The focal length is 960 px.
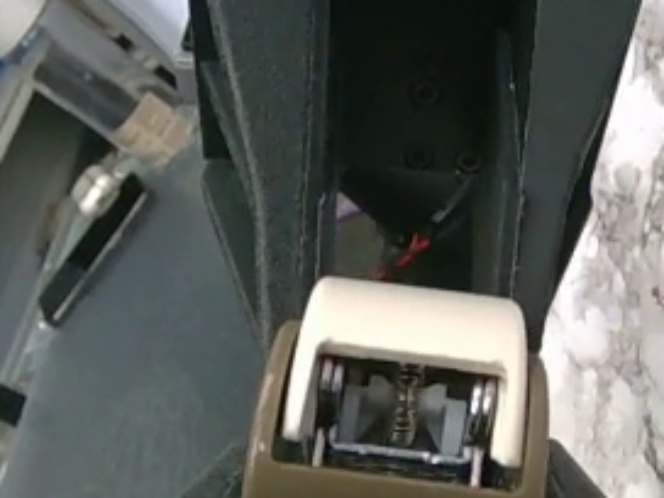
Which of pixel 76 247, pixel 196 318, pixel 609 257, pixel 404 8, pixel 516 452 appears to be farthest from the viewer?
pixel 76 247

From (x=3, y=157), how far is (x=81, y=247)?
179.9 centimetres

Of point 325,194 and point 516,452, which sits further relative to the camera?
point 325,194

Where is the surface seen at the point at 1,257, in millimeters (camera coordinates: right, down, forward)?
(-805, 26, 2465)

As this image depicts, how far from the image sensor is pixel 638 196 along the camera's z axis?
1.398 ft

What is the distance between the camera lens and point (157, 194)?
34.28 inches

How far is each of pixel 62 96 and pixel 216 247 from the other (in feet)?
0.68

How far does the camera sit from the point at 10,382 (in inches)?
33.68

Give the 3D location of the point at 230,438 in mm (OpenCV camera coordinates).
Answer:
(-58, 111, 563)

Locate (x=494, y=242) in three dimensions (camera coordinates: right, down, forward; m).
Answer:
(0.023, -0.001, 0.136)

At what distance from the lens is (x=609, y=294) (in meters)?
0.41

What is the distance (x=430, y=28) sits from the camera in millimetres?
164

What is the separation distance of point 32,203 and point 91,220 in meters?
1.79

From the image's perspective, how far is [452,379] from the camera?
10.0 cm

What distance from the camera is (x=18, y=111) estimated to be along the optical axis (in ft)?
8.68

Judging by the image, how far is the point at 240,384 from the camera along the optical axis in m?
0.59

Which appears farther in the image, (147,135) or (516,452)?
(147,135)

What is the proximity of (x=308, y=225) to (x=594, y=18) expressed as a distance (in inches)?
1.88

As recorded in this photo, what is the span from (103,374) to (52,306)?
16.3 centimetres

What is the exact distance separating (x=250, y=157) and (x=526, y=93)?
39 millimetres

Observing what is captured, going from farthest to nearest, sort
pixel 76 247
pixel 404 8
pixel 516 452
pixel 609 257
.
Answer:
pixel 76 247
pixel 609 257
pixel 404 8
pixel 516 452

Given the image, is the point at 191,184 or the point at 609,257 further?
the point at 191,184

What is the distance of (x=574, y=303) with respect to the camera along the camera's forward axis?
41.8 cm
